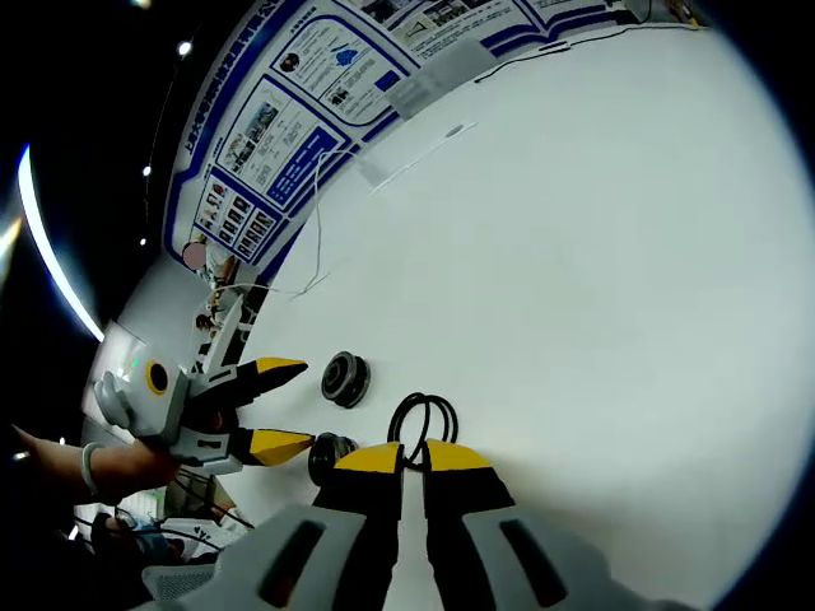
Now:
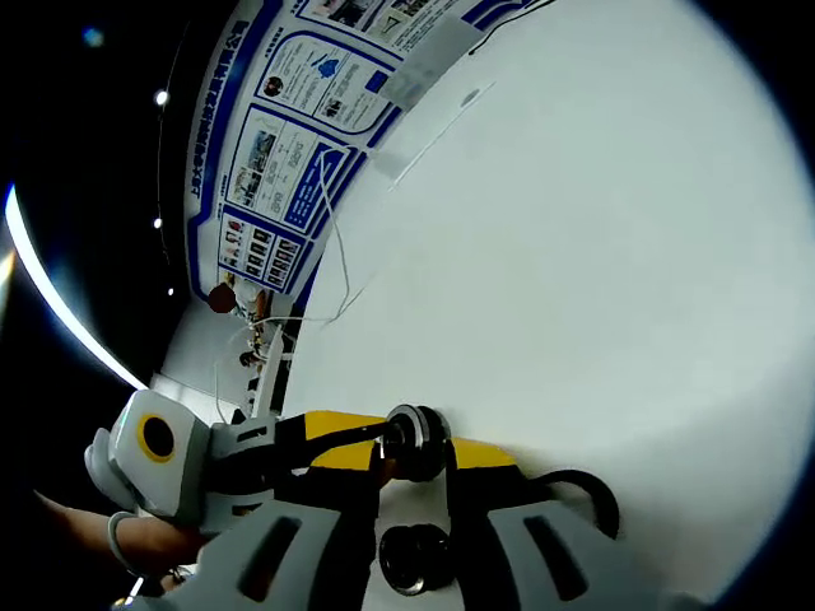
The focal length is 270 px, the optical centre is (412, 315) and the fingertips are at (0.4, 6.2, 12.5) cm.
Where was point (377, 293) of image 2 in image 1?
[346, 279]
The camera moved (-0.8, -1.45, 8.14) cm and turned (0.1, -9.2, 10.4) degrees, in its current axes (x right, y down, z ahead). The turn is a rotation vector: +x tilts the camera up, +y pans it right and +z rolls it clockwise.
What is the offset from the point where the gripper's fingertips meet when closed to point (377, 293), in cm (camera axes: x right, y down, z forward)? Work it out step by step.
Match in image 1: (346, 279)
Lens distortion: small
With the camera's turn undone = (346, 279) rotated by (-0.1, 9.2, -10.4) degrees = (385, 289)
Parallax in x = 385 − 377 = 8 px, too small to triangulate
Depth by eye ≈ 29.5 cm
Right of the camera = (x − centre x) × depth / focal length = (377 − 412) × 29.5 / 270 = -3.8 cm
Down from the camera = (y − centre y) × depth / focal length = (293 − 315) × 29.5 / 270 = -2.4 cm
From the fingertips = (right, down, depth) − fingertips = (-3.8, -2.4, 29.5) − (0.4, 6.2, 12.5) = (-4.2, -8.6, 17.0) cm
Between the fingers? no
